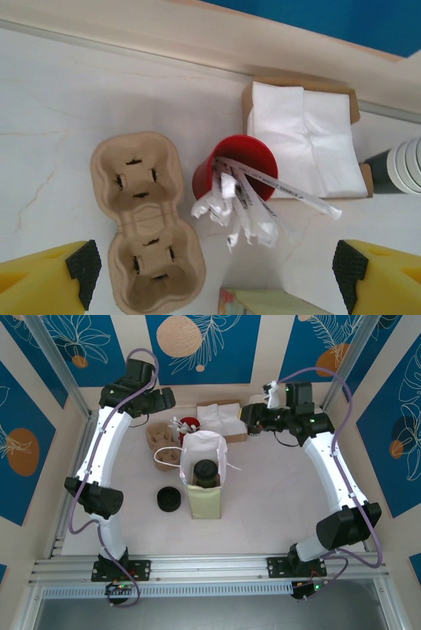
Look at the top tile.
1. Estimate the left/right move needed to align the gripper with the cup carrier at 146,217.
Roughly 0.078 m to the left.
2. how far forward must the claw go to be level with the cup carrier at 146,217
About 0.173 m, forward only.
